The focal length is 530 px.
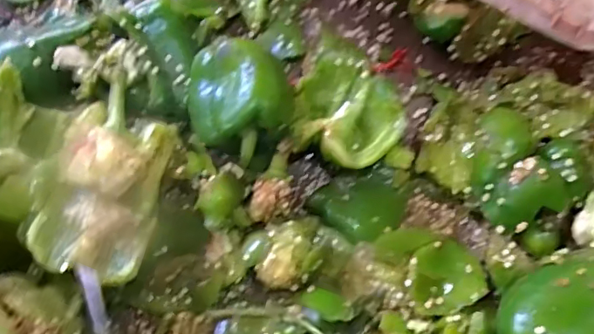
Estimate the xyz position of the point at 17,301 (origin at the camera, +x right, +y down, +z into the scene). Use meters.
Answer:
(-0.168, 0.081, 0.313)

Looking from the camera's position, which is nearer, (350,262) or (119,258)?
(119,258)

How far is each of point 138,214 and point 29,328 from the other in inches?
3.59

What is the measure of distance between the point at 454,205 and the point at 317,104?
0.405 ft

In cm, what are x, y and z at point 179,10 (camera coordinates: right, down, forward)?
(-9.2, -12.2, 41.2)

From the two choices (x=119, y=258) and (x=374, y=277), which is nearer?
(x=119, y=258)

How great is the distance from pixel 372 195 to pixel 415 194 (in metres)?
0.036

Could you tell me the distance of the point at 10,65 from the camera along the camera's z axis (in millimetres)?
340

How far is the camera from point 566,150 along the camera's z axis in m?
0.380

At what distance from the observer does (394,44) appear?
1.405ft

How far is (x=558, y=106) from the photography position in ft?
1.319

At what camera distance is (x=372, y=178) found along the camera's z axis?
0.392 m

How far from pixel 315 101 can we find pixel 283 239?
0.353 ft

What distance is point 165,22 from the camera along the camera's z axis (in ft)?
1.317

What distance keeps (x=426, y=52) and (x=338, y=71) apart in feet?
0.296

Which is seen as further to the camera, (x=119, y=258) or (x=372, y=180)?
(x=372, y=180)

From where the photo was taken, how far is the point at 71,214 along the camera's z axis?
1.105ft

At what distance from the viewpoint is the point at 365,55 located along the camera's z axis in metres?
0.430

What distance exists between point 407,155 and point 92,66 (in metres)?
0.238

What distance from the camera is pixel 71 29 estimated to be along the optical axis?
1.249 feet

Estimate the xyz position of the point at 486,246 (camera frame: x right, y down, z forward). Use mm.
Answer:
(134, 56, 384)
